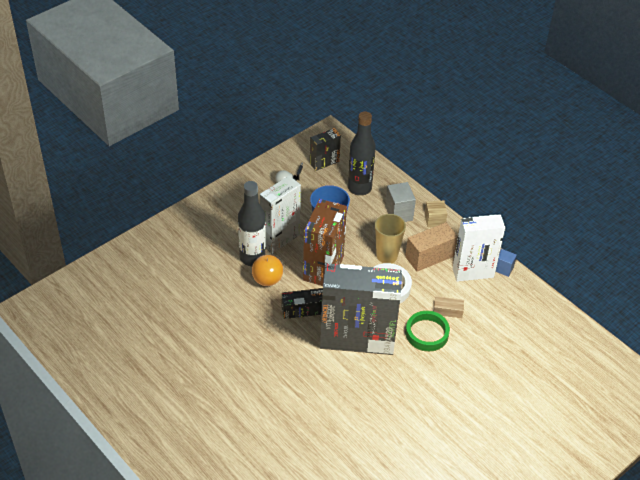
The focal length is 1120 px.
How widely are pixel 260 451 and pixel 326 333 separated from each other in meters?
0.291

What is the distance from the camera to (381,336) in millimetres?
2355

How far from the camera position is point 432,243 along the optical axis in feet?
8.286

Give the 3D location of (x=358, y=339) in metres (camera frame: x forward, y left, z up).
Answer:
(2.370, -0.081, -0.210)

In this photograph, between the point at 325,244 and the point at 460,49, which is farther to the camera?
the point at 460,49

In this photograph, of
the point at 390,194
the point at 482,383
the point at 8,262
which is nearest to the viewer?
the point at 482,383

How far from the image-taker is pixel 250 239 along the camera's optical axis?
2489mm

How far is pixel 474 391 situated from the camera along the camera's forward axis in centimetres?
234.4

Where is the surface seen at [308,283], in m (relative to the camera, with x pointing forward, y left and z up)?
(2.528, 0.026, -0.098)

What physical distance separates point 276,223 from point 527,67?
2320 mm

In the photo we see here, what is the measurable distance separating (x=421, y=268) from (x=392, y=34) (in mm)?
2292

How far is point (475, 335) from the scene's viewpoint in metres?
2.443

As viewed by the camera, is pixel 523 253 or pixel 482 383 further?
pixel 523 253

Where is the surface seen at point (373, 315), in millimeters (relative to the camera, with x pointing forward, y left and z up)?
(2305, -110, -155)

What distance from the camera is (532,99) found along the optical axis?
4.406 meters

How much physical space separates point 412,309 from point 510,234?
151.7 centimetres

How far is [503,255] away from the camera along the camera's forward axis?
2537mm

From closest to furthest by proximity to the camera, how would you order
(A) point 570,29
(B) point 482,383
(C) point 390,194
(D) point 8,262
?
(B) point 482,383
(C) point 390,194
(D) point 8,262
(A) point 570,29

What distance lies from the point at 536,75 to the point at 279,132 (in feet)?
3.569

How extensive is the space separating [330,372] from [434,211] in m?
0.500

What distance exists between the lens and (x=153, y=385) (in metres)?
2.332

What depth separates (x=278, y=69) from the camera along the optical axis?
448.6cm
